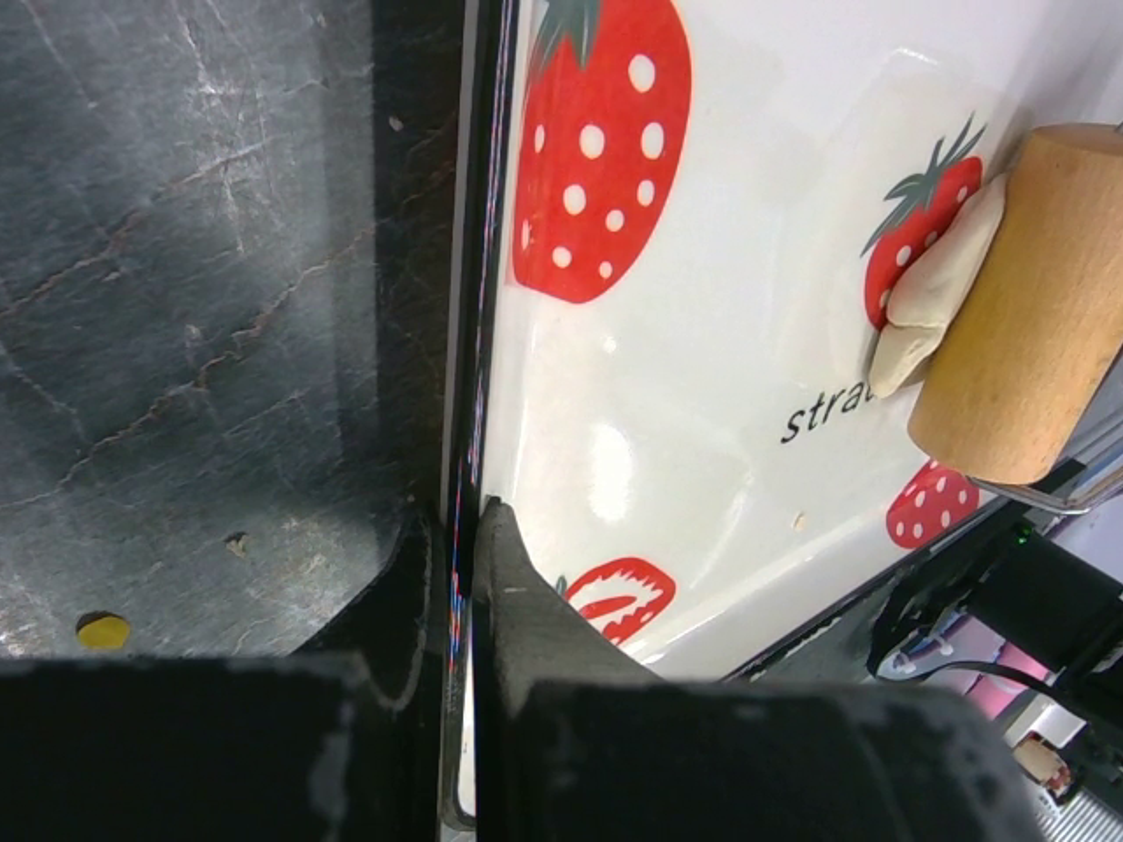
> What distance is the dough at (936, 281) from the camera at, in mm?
206 millimetres
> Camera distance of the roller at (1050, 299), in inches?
8.0 inches
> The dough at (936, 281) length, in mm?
65 millimetres
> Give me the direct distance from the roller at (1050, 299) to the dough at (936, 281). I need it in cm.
3.0 centimetres
